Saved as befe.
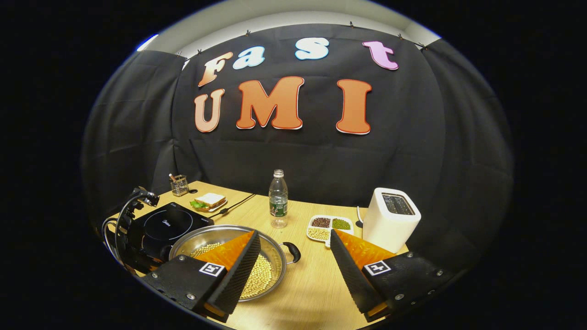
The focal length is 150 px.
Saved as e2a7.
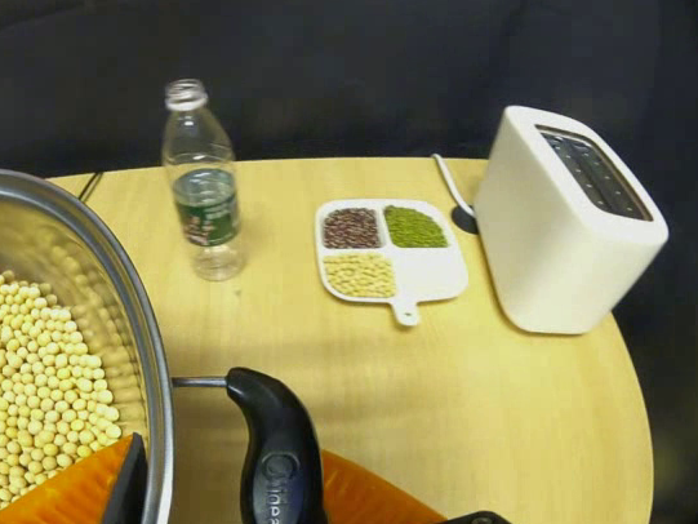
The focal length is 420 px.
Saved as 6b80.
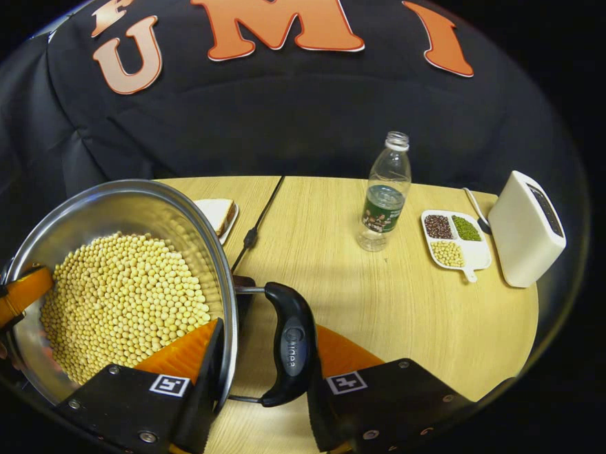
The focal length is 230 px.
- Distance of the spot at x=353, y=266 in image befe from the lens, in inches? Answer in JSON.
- {"value_in": 2.8}
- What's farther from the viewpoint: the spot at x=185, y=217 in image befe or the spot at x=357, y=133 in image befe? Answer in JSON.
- {"value": "spot at x=357, y=133 in image befe"}
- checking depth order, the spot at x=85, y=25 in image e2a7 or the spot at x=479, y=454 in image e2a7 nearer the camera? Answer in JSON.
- {"value": "spot at x=479, y=454 in image e2a7"}
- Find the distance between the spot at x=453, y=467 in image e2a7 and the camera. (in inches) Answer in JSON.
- {"value_in": 11.6}
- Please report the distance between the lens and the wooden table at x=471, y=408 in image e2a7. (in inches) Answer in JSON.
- {"value_in": 13.1}
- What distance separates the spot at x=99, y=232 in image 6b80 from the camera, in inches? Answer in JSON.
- {"value_in": 6.3}
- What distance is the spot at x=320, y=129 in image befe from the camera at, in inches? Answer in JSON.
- {"value_in": 24.6}
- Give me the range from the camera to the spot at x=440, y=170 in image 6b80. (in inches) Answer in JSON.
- {"value_in": 21.4}
